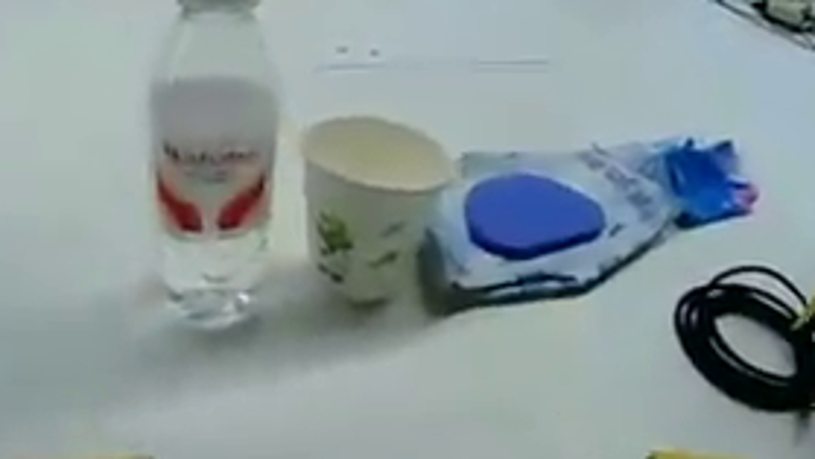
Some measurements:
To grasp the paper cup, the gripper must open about six centimetres.
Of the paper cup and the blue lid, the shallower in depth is the paper cup.
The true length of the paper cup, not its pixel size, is nine centimetres.
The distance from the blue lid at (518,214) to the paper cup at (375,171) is thirteen centimetres.
